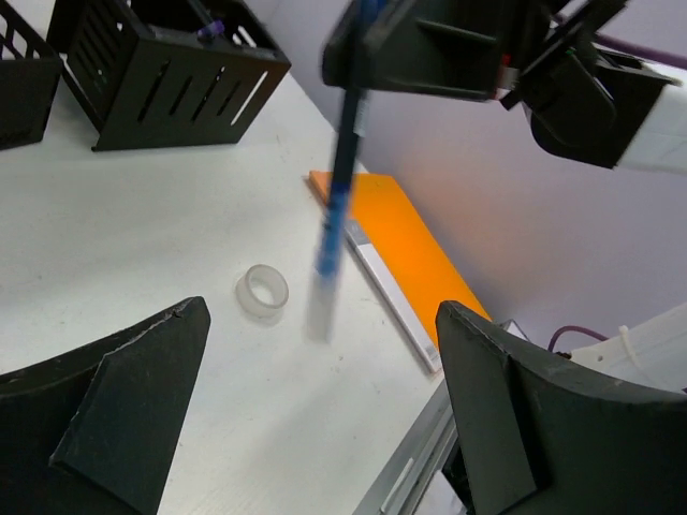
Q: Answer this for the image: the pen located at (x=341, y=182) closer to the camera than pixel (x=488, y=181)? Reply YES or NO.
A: YES.
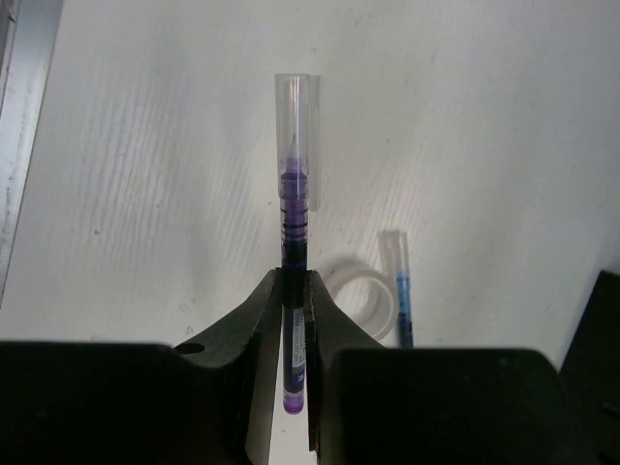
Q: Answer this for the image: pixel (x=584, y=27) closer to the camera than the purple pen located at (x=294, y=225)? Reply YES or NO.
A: NO.
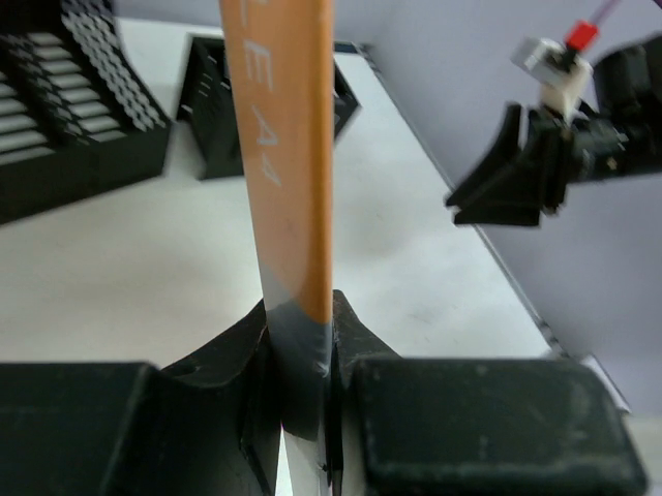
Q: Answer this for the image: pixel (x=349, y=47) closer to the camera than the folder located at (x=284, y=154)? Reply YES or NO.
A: NO.
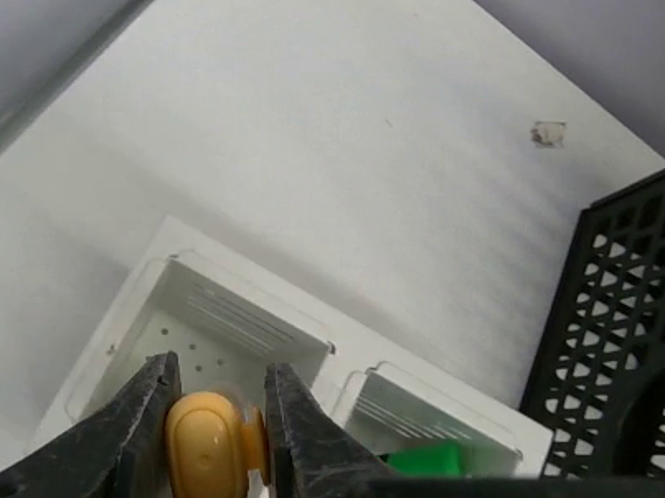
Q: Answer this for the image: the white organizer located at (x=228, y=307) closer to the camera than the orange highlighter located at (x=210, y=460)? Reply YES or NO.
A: NO.
